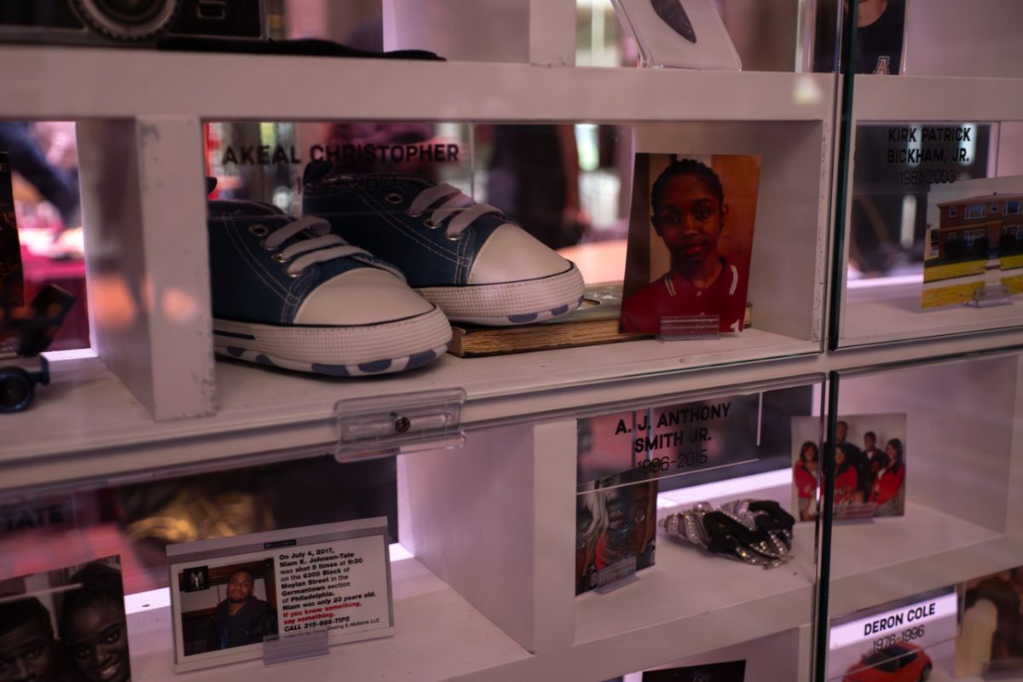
how long is the small framed photo at [280, 591] Around 3.5 inches long.
Give me a length estimate for the baby sneaker at [446, 245]. It measures roughly 4.9 inches.
What distance is the small framed photo at [280, 591] from the camera at? Looks like 23.3 inches.
Could you estimate how far the rubber toe cap at [361, 300] is from the camera? About 21.7 inches from the camera.
